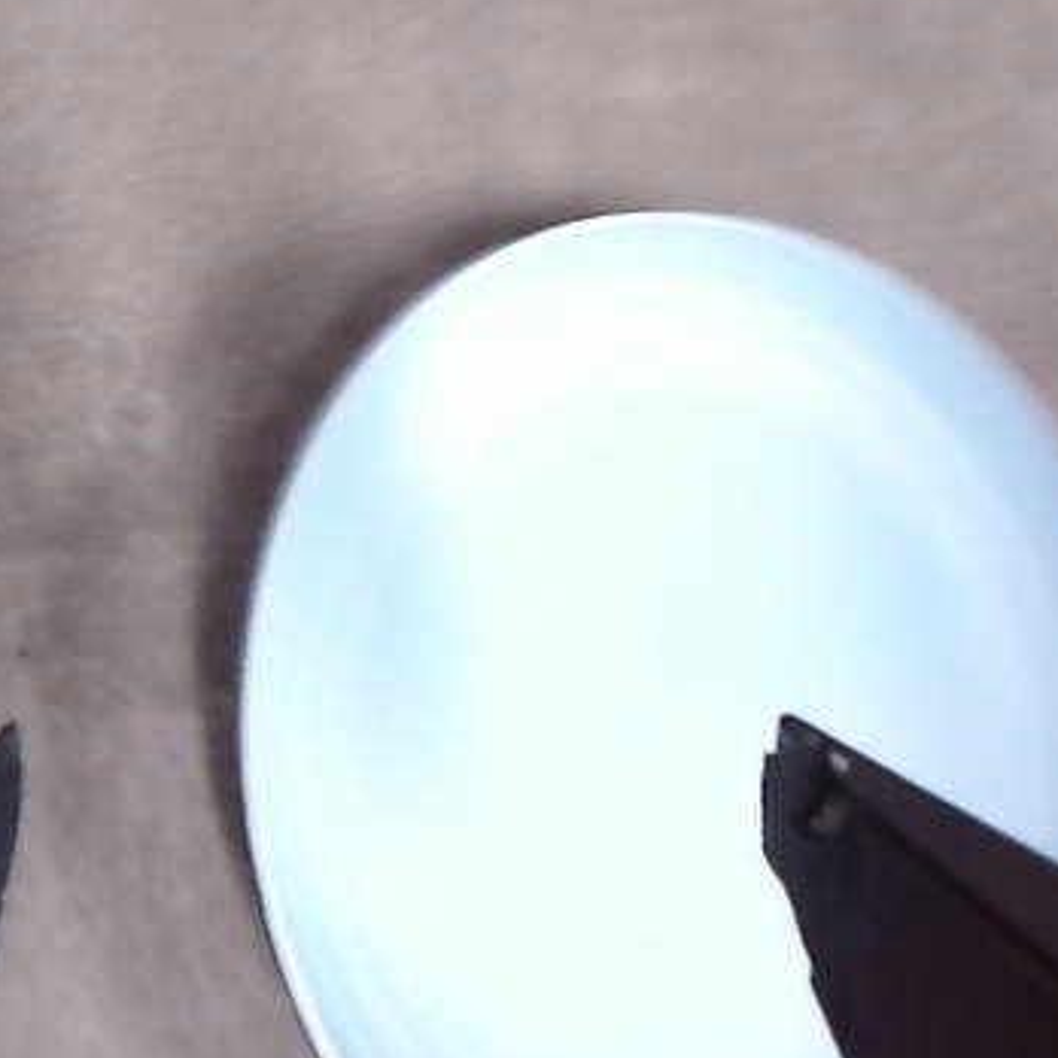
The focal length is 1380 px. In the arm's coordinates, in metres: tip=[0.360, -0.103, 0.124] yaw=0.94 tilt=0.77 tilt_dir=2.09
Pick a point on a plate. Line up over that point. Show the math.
Plate: at (706, 673)
Where the gripper would land: (154, 850)
Gap right in the picture: about 0.106 m
Gap up in the picture: about 0.036 m
Picture right, in the arm's axes = (cos(yaw), sin(yaw)) = (cos(0.94), sin(0.94)) = (0.590, 0.808)
Picture up, in the arm's axes = (-sin(yaw), cos(yaw)) = (-0.808, 0.590)
Move = gap right * picture right + gap up * picture up = 0.106 * (0.590, 0.808) + 0.036 * (-0.808, 0.590) = (0.033, 0.107) m
Target = tip + move = (0.360, -0.103) + (0.033, 0.107) = (0.393, 0.004) m
Length of the move = sqrt(0.033^2 + 0.107^2) = 0.112 m
Lined up before the move (within 0.02 m)? 0.112 >= 0.02, so no
